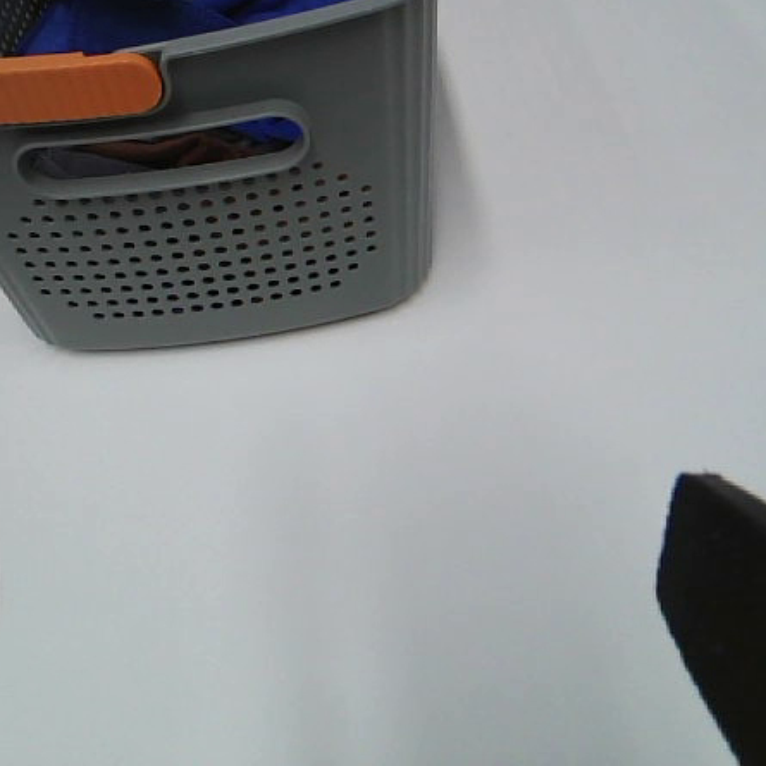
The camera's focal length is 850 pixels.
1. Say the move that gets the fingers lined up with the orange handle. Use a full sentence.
The alignment correction needed for the orange handle in the gripper's frame is 10.1 cm left and 4.0 cm up.
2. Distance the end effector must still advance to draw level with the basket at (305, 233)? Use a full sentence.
Counting only the direction the gripper points, the basket is ahead of the jaw tips by 28.9 cm.
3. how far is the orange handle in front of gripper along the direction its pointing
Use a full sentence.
The approach-axis offset between the TCP and the orange handle is 22.2 cm.
